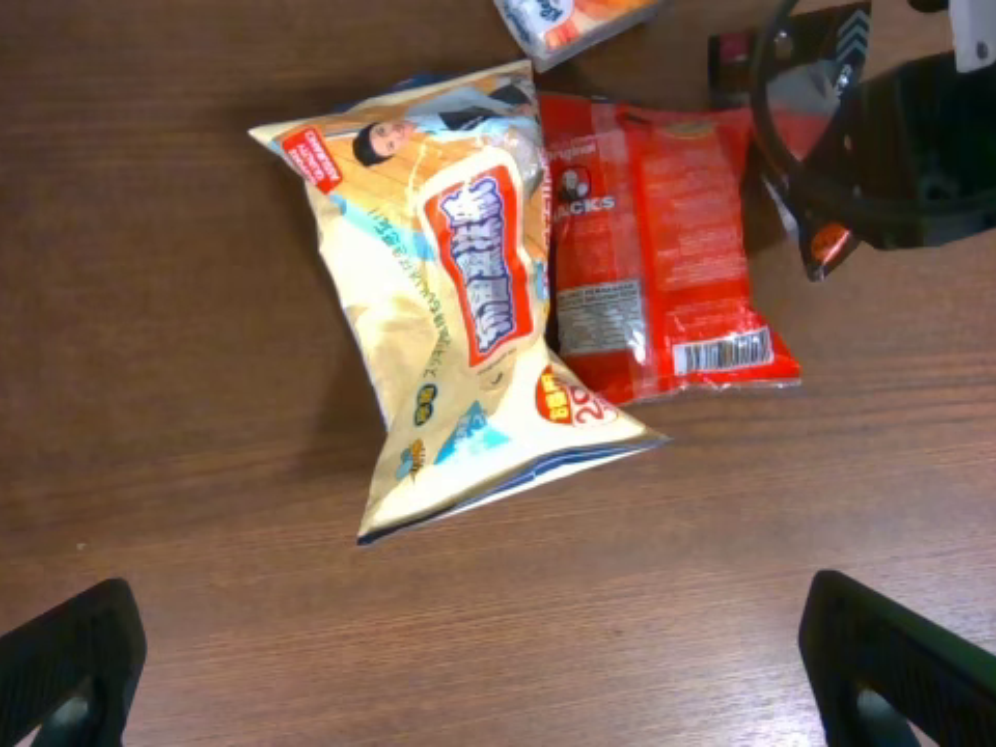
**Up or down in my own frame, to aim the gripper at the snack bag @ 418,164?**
up

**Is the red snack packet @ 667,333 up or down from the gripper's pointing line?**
down

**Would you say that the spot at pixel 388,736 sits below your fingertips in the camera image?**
yes

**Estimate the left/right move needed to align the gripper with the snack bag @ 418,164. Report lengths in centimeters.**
2.5 centimeters left

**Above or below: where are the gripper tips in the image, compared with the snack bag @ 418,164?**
below

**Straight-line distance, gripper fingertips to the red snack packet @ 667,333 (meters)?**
0.228 meters

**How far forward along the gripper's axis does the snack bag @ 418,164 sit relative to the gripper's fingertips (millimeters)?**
224 millimeters

